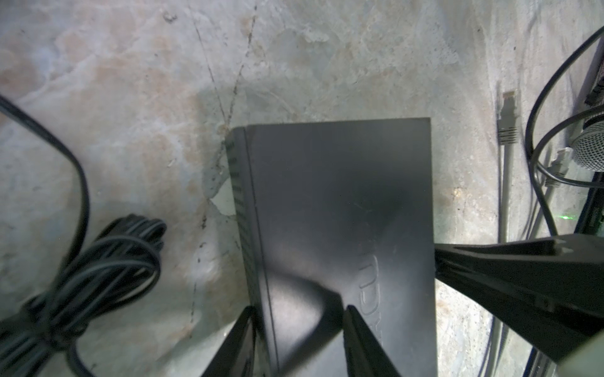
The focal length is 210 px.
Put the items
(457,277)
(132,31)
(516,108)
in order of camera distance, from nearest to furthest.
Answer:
(132,31), (457,277), (516,108)

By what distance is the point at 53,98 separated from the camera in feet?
0.225

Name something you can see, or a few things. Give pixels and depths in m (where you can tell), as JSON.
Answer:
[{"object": "bundled black cord", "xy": [97, 261]}, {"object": "microphone", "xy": [591, 153]}, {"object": "switch", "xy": [337, 202], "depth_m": 0.087}]

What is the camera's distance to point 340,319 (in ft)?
0.300

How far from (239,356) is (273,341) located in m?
0.015

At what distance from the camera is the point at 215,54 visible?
8.8 cm

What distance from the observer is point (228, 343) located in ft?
0.230

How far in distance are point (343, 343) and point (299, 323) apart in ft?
0.086

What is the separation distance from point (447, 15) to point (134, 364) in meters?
0.258

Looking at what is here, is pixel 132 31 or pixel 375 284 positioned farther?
pixel 375 284

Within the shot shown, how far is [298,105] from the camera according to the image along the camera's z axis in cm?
10.6

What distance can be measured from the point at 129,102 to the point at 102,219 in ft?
0.133

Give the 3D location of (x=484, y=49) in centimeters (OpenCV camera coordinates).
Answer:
(15.4, -11.1, 17.4)

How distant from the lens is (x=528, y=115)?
21.8 cm

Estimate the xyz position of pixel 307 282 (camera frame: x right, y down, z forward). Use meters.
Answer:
(0.004, 0.032, 0.083)

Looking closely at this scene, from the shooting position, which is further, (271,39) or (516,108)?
(516,108)

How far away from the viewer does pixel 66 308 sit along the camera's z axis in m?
0.063

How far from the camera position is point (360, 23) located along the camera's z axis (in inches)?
4.67
